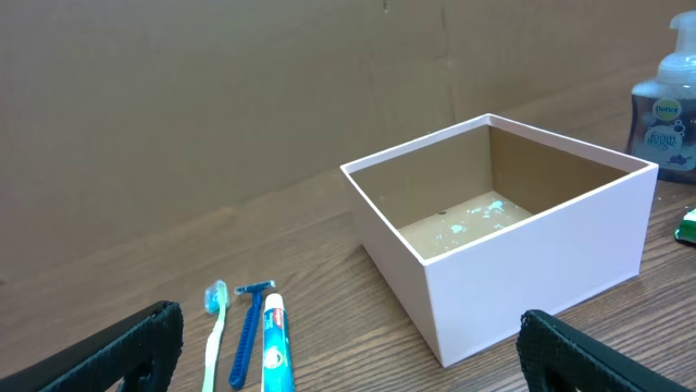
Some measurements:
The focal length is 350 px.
Relative to where the gripper currently aims, the toothpaste tube lies 6.4 centimetres to the left and 16.7 centimetres down.
In the pointing direction, the distance still to close between the jaws and the bottle at (663, 126) is 29.4 centimetres.
The axial distance from the jaws to the toothpaste tube is 16.0 centimetres.
Compared with the fingertips, the bottle at (663, 126) sits off to the side by 33.1 centimetres to the right.
